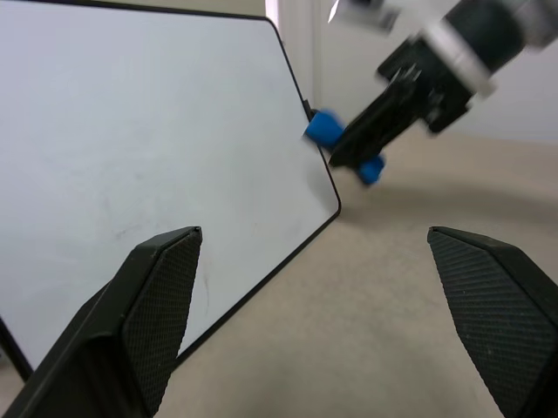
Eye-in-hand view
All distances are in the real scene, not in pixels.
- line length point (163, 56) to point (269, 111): 10.0 centimetres
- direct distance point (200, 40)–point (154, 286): 24.5 centimetres
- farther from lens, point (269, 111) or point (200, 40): Point (269, 111)
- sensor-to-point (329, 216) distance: 34.7 centimetres
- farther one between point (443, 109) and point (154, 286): Point (443, 109)
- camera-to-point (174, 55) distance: 24.1 centimetres
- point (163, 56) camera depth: 23.4 centimetres
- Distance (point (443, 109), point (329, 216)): 14.9 centimetres
